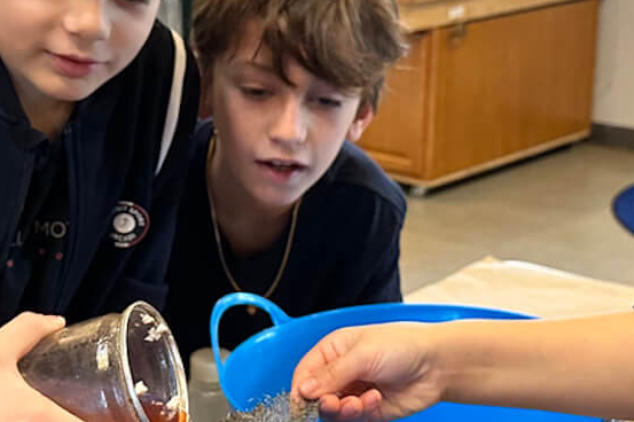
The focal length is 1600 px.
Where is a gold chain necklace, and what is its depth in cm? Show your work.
Pixel: (222, 248)
Edges: (208, 146), (276, 290)
Size in the image = √((276 - 208)² + (290 - 146)²) = 159 px
Real size ≈ 16.8 cm
Distance from the camera = focal length × real size / size in the image = 1600 × 16.8 / 159 = 169.1 cm
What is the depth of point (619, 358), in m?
1.178
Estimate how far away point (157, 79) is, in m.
1.487
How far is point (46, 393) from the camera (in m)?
0.997
